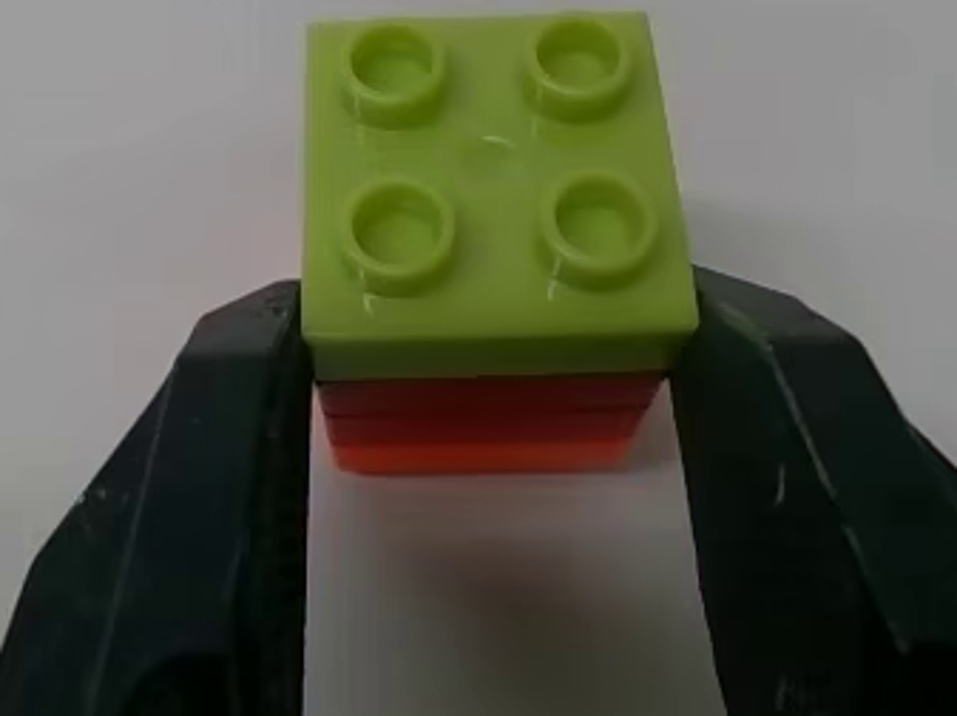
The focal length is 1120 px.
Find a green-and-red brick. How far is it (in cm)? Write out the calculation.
Location: (495, 234)
Edges: (304, 248), (684, 237)
Size in pixels = sqrt((684 - 304)^2 + (248 - 237)^2) = 380 px
Physical size ≈ 3.0 cm
Depth = focal length * physical size / size in pixels = 1120 * 3.0 / 380 = 8.8 cm
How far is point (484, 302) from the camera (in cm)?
8.4
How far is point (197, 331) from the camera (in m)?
0.083
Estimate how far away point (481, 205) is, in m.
0.088
